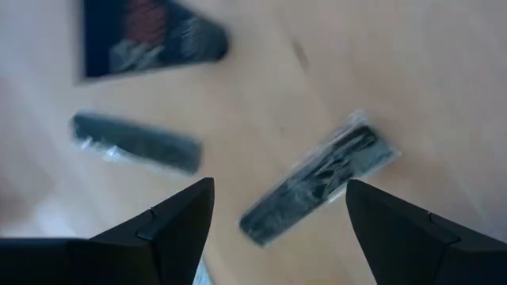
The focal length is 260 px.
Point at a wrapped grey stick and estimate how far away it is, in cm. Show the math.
Position in the image: (317, 186)
Opposite edges: (251, 239), (378, 134)
Size in the image = √((378 − 251)² + (239 − 134)²) = 165 px
Physical size ≈ 12.4 cm
Depth = focal length × physical size / size in the image = 260 × 12.4 / 165 = 19.5 cm
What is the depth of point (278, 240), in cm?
20.1
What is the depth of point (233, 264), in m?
0.220
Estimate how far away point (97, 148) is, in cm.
22.6
